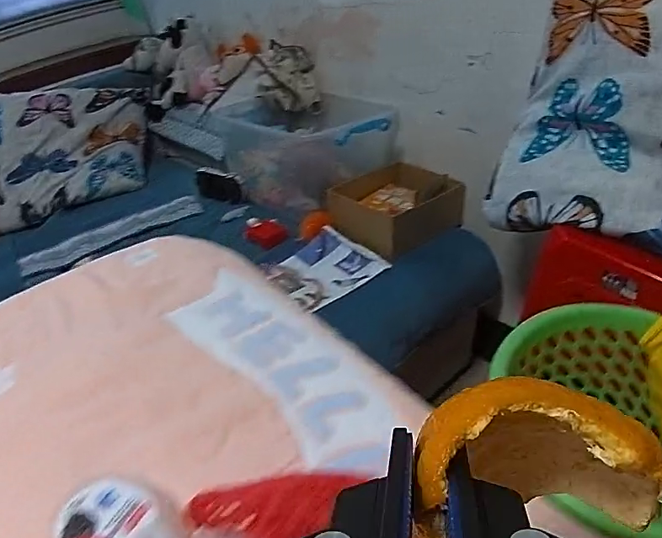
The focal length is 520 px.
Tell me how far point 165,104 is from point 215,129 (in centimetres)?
38.2

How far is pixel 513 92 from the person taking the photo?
100.3cm

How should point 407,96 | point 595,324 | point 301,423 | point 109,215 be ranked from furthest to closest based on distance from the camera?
point 109,215, point 407,96, point 595,324, point 301,423

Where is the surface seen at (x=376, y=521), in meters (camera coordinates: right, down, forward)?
(0.007, 0.044, 0.084)

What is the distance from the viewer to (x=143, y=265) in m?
0.56

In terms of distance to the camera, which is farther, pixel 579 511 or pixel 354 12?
pixel 354 12

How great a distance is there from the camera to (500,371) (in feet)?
1.27

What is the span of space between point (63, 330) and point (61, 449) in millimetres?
157

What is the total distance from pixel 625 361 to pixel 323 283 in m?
0.67

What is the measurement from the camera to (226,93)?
1.55 meters

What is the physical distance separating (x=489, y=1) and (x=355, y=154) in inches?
18.44

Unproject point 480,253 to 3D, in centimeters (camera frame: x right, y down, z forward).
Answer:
(33.5, -3.6, 113.5)

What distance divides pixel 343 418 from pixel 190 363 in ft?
0.47

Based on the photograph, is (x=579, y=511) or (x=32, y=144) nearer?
(x=579, y=511)

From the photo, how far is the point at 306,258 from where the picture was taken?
112.4 cm

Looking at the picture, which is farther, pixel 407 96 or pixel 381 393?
pixel 407 96

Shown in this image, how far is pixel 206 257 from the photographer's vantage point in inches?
22.25

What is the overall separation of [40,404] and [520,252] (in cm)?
102.2

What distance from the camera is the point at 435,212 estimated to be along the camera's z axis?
1144mm

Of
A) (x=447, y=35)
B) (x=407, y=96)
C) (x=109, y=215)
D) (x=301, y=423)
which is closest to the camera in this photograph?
(x=301, y=423)

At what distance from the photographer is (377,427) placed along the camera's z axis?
349mm

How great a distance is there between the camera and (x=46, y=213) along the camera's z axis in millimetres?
1486

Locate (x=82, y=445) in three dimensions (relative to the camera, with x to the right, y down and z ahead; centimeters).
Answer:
(-19.1, 12.5, 34.2)
